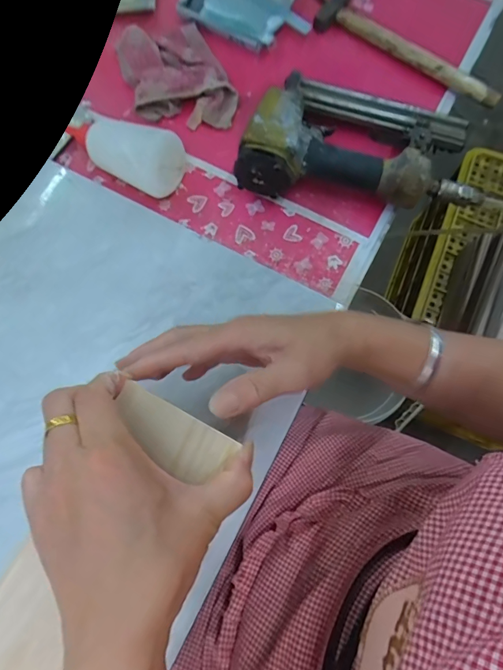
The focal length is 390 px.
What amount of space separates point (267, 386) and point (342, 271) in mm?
209

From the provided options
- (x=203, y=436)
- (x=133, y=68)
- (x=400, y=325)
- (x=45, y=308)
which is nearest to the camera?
(x=203, y=436)

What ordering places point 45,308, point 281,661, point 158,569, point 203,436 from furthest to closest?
point 45,308 > point 281,661 > point 203,436 > point 158,569

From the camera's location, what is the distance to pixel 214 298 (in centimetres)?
39.9

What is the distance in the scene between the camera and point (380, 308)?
0.765 metres

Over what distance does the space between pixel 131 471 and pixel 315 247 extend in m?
0.305

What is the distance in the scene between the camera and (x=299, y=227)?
16.80 inches

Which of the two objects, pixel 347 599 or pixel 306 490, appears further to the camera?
pixel 306 490

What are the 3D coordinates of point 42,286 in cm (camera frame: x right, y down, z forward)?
(-21.0, -4.9, 39.3)

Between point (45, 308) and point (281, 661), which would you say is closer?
point (281, 661)

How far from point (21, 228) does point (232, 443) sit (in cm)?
33.9

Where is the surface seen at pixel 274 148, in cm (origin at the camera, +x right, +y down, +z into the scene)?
(2.2, -18.1, 37.9)

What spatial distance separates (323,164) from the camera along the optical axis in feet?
1.342

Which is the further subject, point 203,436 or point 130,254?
point 130,254

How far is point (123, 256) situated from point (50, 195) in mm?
120

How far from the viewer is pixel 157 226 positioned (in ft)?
1.341

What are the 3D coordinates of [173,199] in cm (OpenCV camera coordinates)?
(-8.7, -15.3, 44.1)

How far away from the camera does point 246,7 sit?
524 millimetres

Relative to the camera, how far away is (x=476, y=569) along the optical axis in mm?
185

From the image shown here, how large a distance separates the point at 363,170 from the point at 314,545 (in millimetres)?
383

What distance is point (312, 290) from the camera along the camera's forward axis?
39.9 cm

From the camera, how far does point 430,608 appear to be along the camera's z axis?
0.632ft

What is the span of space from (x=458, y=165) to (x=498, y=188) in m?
0.109
